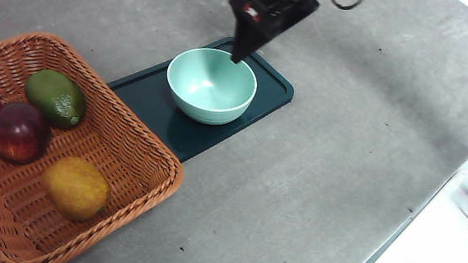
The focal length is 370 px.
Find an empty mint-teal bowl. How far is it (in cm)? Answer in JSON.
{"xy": [212, 86], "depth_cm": 57.1}
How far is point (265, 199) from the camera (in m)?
0.49
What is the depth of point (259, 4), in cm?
45.2
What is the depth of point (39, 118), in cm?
41.5
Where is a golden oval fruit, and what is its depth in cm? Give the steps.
Location: (76, 188)
Edge pixels: (55, 162), (96, 212)
Apparent size = sqrt((96 - 55)**2 + (212 - 162)**2) = 65 px
True size ~ 6.7 cm
Distance = focal length * true size / apparent size = 370 * 6.7 / 65 = 38.1 cm
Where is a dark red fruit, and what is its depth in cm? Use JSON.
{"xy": [21, 132], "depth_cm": 39.8}
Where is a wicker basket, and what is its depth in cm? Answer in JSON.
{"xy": [129, 147], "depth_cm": 44.6}
